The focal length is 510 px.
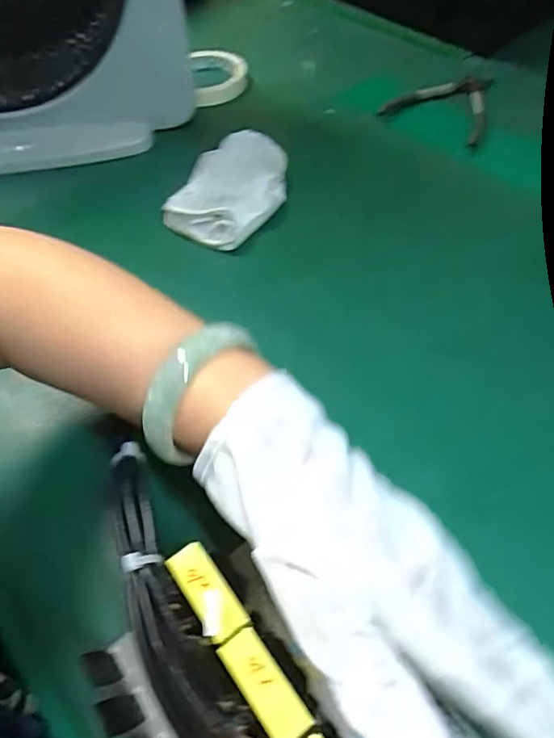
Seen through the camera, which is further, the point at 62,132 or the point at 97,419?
the point at 62,132

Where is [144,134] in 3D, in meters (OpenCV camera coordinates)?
(-0.133, -0.236, 0.512)

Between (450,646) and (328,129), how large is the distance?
1.653 feet

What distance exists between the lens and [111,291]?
24.3cm

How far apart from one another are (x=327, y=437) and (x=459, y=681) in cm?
9.5

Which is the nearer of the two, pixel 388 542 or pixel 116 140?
pixel 388 542

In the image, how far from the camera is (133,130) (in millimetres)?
511

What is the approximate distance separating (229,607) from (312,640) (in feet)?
0.235

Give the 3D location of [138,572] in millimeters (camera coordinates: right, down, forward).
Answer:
(-64, 94, 234)

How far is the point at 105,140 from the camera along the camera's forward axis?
20.06 inches

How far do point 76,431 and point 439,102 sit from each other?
1.616 feet

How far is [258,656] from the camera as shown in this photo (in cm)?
21.8

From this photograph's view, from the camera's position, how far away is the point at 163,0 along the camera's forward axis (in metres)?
0.575

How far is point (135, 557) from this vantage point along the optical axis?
23.5 cm

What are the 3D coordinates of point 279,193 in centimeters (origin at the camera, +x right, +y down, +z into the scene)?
(0.3, -15.8, 45.8)

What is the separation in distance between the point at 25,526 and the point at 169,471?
0.327ft

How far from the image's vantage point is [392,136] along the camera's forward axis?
1.708 feet

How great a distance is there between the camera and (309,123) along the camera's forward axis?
1.807ft

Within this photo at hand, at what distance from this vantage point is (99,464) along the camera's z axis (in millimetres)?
336

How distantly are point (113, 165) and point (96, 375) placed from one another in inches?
14.42

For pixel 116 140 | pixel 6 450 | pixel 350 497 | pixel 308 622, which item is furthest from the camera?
pixel 116 140

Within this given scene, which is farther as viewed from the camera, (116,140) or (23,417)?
(116,140)

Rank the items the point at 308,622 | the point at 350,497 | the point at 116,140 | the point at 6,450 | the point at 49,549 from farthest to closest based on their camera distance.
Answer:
1. the point at 116,140
2. the point at 6,450
3. the point at 49,549
4. the point at 350,497
5. the point at 308,622
